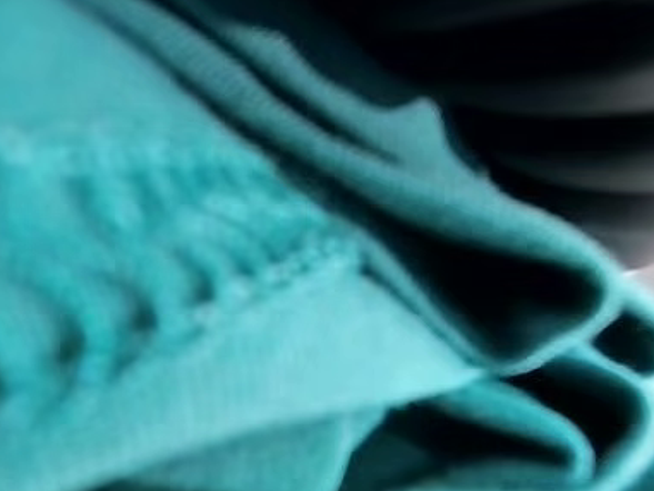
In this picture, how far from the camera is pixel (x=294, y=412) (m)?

0.06m

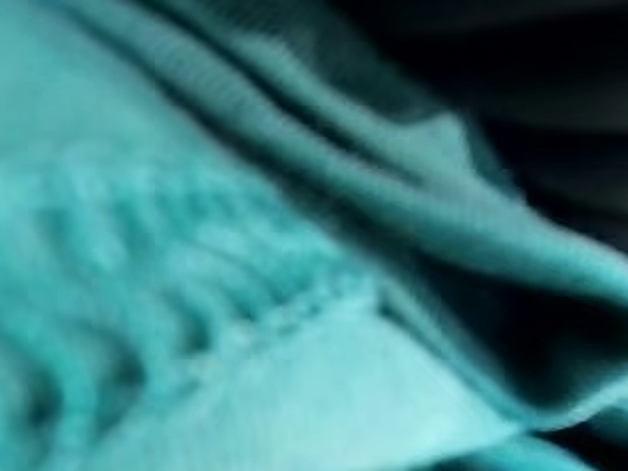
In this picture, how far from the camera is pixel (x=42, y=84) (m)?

0.07m

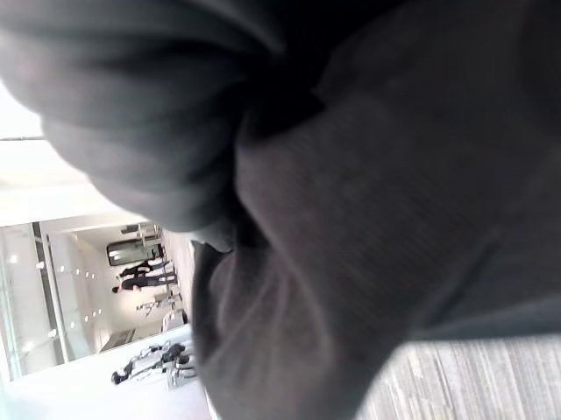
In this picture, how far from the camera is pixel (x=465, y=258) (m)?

0.05m

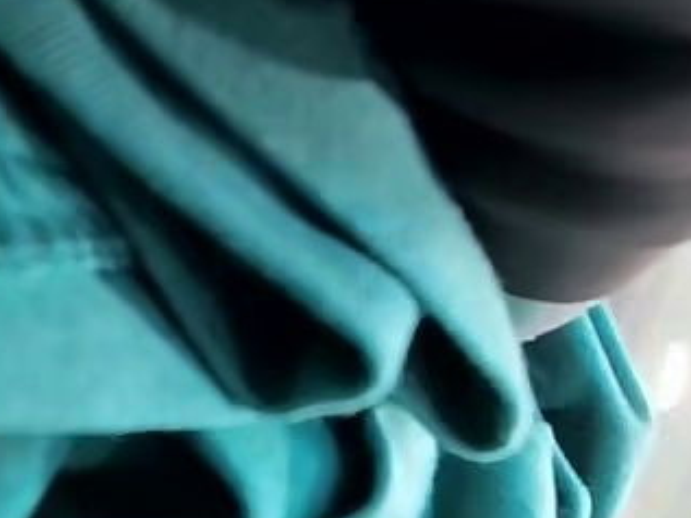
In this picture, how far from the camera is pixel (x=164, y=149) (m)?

0.07m

